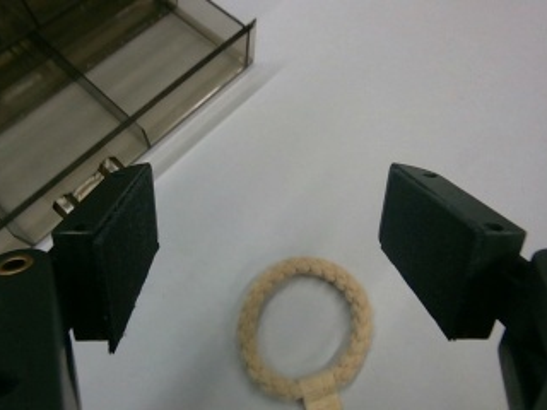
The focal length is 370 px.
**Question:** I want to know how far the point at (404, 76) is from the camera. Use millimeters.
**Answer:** 219mm

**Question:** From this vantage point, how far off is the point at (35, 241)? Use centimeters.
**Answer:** 15.9cm

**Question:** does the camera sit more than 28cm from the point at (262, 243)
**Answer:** No

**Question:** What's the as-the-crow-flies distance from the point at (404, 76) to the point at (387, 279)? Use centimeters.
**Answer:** 12.1cm

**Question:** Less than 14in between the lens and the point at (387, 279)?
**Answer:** Yes

